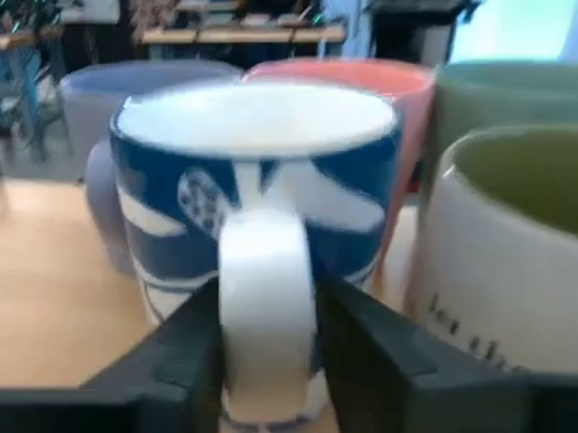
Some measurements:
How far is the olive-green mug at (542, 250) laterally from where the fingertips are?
Right 5.8 cm.

